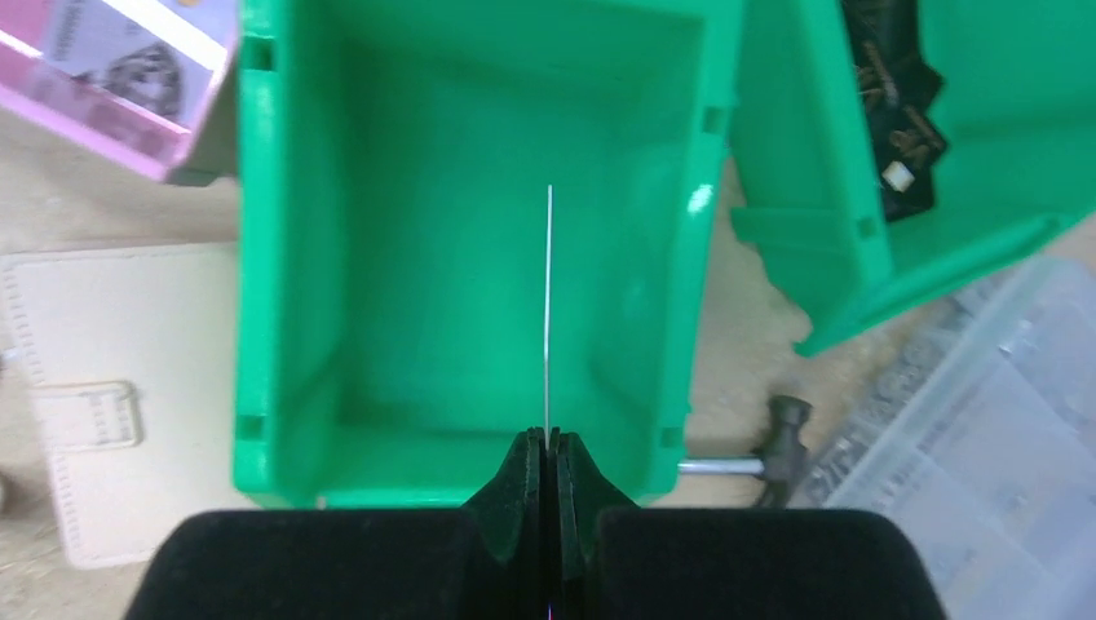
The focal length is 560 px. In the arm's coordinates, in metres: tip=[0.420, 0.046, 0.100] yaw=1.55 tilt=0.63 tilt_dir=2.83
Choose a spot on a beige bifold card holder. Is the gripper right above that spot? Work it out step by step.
Beige bifold card holder: at (119, 315)
Going straight down, the gripper lands at: (506, 376)
Offset right in the image ~ -0.123 m
Offset up in the image ~ 0.033 m
Image right, in the arm's axes = (cos(yaw), sin(yaw)) = (cos(1.55), sin(1.55)) = (0.021, 1.000)
Image up, in the arm's axes = (-sin(yaw), cos(yaw)) = (-1.000, 0.021)
Move = offset right * image right + offset up * image up = -0.123 * (0.021, 1.000) + 0.033 * (-1.000, 0.021) = (-0.036, -0.122) m
Target = tip + move = (0.420, 0.046) + (-0.036, -0.122) = (0.384, -0.076) m
Length of the move = sqrt((-0.036)**2 + (-0.122)**2) = 0.127 m
Lined up (within 0.02 m)? 0.127 >= 0.02, so no
